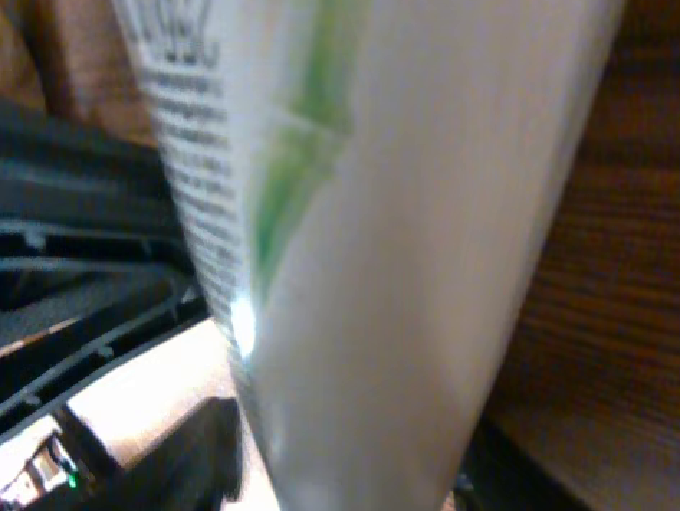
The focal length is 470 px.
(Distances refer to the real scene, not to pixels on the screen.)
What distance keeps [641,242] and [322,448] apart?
2.08 inches

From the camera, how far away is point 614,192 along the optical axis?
61 mm

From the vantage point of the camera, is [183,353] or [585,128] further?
[183,353]

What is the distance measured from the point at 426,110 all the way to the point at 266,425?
0.05 meters

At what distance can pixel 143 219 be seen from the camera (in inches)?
3.33

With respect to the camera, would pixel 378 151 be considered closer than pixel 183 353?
Yes

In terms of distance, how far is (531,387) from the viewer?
0.08m

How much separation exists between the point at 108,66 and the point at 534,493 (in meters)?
0.17

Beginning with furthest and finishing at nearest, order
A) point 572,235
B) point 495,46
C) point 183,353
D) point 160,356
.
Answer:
point 160,356 → point 183,353 → point 572,235 → point 495,46

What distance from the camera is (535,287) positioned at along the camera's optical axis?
74 mm

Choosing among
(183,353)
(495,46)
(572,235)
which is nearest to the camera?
(495,46)

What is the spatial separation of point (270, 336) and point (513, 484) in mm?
38

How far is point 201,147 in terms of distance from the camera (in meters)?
0.06

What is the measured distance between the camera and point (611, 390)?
71 mm

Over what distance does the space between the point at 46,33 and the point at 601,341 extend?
21.8 centimetres

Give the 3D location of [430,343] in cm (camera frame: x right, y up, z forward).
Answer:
(1.2, -1.2, 6.3)

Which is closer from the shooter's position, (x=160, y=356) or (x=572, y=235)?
(x=572, y=235)

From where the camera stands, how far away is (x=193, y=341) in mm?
188

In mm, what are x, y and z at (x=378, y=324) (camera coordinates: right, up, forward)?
(5, -9, 60)

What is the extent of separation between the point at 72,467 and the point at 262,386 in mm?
549

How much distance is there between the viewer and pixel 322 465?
0.07 m

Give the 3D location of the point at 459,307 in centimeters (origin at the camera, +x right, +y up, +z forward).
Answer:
(1.6, -0.7, 6.2)

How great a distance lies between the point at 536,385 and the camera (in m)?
0.08
